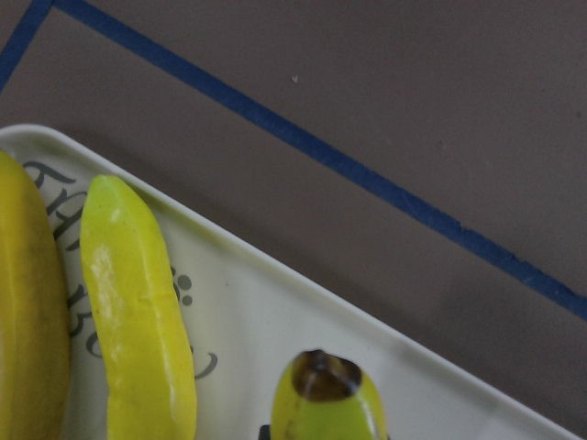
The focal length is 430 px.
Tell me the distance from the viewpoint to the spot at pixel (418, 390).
By my estimate, the spot at pixel (418, 390) is 0.207 meters from the camera.
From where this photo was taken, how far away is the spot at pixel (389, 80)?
From where the picture was taken, the spot at pixel (389, 80) is about 0.211 meters away.
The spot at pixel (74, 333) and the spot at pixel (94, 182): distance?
Taking depth into account, the spot at pixel (74, 333) and the spot at pixel (94, 182) are 0.076 meters apart.
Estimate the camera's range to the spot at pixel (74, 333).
From where the picture was taken, the spot at pixel (74, 333) is about 0.208 meters away.
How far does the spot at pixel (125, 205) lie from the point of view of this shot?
The camera depth at the spot at pixel (125, 205) is 0.186 meters.
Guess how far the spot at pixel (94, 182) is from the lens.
The spot at pixel (94, 182) is at a depth of 0.188 meters.
